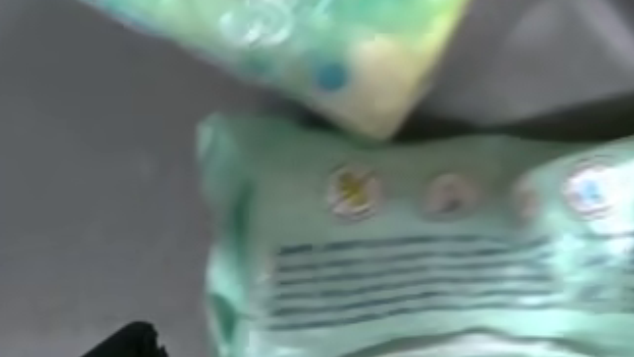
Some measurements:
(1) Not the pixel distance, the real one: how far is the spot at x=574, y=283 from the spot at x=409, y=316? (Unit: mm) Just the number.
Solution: 35
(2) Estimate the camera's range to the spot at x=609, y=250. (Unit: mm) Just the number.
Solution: 126
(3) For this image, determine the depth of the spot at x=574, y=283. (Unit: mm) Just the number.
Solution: 127
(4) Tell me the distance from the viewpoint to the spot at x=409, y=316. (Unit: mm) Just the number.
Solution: 127
